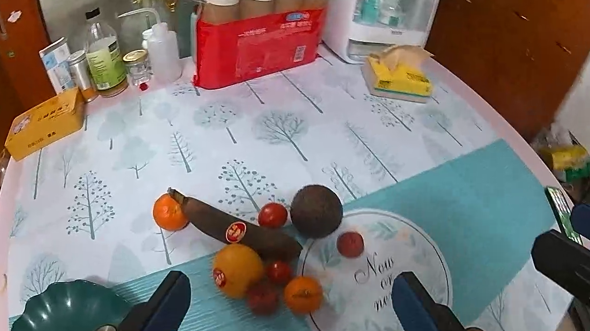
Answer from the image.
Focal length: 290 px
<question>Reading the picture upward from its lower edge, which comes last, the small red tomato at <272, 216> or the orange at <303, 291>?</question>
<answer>the small red tomato</answer>
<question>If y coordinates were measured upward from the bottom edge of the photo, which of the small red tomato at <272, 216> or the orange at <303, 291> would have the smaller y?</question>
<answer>the orange</answer>
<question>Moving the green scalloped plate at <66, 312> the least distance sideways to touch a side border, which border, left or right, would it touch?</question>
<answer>left</answer>
